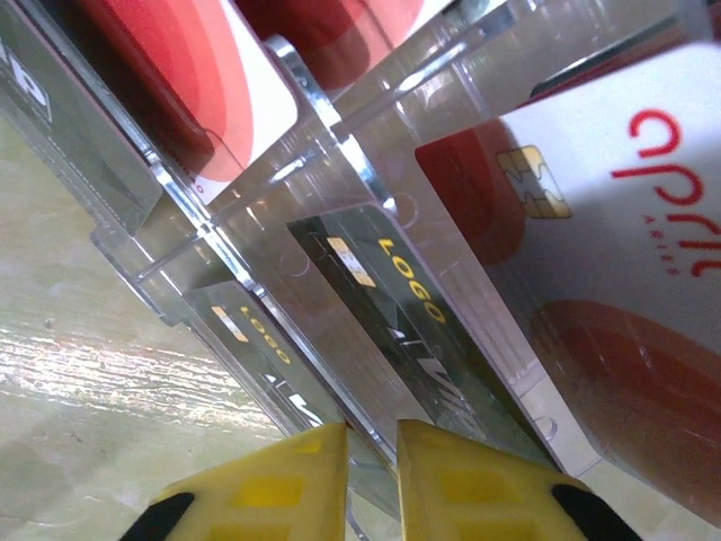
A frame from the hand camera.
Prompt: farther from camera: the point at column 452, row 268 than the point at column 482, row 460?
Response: yes

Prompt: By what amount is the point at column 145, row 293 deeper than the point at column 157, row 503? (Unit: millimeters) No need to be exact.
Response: 60 mm

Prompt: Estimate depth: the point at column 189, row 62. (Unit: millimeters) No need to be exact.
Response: 61 mm

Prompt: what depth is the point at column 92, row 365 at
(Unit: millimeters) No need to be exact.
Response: 127 mm

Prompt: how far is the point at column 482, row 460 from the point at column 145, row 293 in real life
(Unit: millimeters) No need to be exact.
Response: 99 mm

